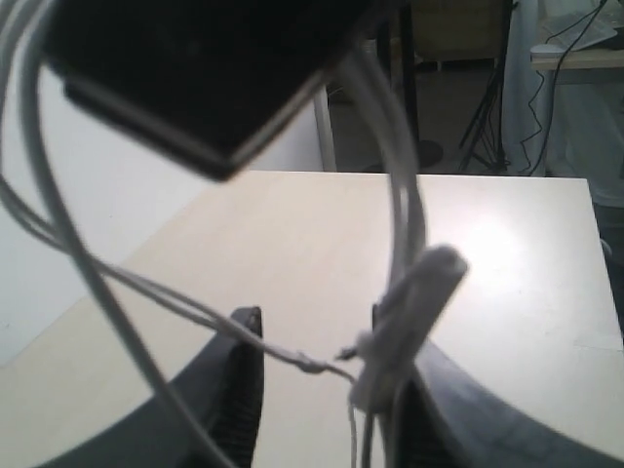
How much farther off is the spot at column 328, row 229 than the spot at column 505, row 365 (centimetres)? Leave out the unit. 28.8
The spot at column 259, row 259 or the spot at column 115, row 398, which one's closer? spot at column 115, row 398
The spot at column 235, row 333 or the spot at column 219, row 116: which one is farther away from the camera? spot at column 235, row 333
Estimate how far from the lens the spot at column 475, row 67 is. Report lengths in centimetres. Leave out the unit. 412.0
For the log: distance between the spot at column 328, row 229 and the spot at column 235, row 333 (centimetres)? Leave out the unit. 69.2
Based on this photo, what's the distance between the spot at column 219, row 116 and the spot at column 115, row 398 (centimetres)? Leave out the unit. 55.4
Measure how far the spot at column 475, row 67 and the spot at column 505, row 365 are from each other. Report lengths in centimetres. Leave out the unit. 405.8
